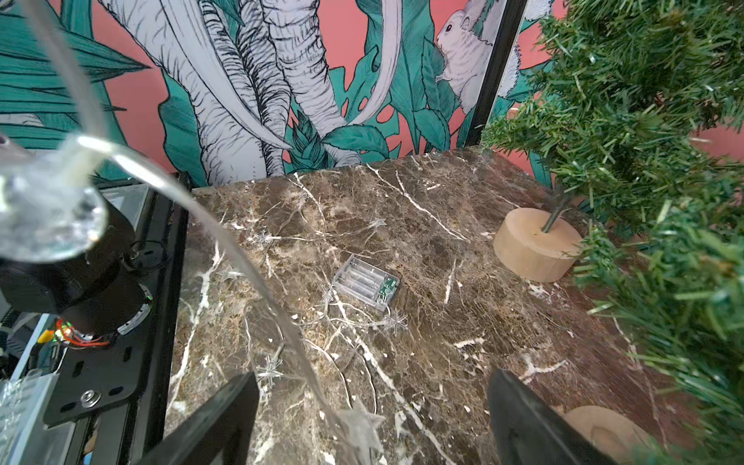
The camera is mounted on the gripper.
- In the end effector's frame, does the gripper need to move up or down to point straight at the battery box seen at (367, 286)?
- Down.
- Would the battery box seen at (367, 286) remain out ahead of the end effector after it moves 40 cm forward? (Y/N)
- N.
